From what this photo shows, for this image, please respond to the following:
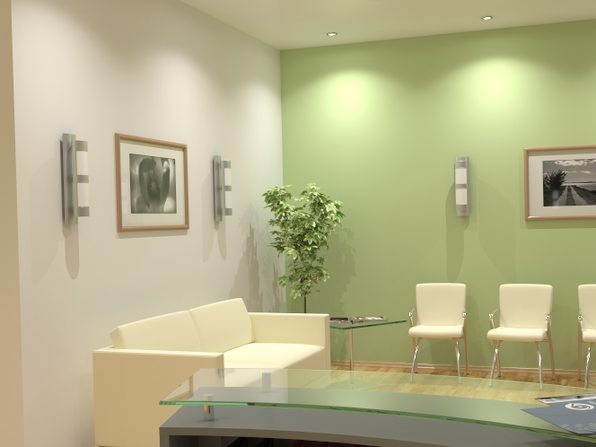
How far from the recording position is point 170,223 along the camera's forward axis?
6.35m

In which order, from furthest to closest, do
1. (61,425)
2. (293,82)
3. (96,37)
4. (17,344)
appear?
1. (293,82)
2. (96,37)
3. (61,425)
4. (17,344)

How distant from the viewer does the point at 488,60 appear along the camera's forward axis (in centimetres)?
773

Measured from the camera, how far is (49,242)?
196 inches

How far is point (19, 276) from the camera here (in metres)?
4.73

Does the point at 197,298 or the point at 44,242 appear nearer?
the point at 44,242

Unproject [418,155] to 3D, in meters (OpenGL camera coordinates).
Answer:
(1.22, 0.68, -8.00)

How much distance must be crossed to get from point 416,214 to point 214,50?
2.57 meters

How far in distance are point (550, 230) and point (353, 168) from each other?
2075mm

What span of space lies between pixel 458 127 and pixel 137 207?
3.48 m

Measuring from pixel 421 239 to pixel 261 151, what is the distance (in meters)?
1.84

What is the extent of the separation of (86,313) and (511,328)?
3.92m

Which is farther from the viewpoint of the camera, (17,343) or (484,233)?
(484,233)

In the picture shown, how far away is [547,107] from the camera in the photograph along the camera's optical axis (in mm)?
7534

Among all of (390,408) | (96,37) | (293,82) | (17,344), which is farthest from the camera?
(293,82)

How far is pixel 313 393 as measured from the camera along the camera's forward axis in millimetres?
1840

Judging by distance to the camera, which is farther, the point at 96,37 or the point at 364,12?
the point at 364,12

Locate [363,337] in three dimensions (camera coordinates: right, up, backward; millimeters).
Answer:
(677, -1189, -8239)

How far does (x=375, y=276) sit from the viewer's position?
8.18 m

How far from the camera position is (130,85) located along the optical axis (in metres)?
5.86

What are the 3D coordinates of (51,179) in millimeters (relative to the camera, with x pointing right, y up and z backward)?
(-1534, 271, -5018)

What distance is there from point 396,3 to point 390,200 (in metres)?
2.14

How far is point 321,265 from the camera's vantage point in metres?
8.39
